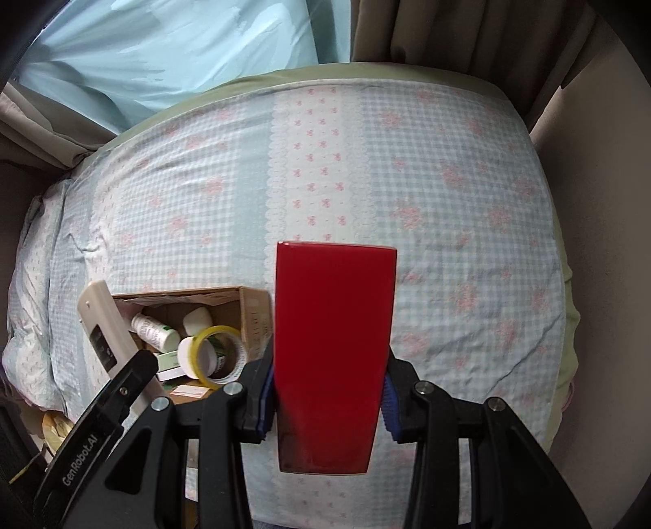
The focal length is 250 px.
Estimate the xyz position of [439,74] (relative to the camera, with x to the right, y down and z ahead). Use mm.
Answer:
(279, -473, 421)

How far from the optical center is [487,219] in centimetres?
36.2

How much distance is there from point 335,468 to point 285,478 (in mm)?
358

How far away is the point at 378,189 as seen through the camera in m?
0.401

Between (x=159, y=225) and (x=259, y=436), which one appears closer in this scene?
(x=259, y=436)

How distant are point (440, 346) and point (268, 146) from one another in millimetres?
465

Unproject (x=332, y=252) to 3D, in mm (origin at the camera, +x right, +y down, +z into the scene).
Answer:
(3, -5, 82)

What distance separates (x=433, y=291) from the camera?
1.195 ft

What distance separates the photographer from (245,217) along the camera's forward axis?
0.421m

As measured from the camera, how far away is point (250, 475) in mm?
317

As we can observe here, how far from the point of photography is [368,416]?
0.084 meters

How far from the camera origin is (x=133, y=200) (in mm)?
433

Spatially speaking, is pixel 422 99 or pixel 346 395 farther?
pixel 422 99

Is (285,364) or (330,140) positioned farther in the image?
(330,140)

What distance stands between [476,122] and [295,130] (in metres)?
0.381

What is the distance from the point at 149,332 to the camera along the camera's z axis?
1.096 feet

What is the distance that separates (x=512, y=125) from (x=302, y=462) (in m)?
0.665
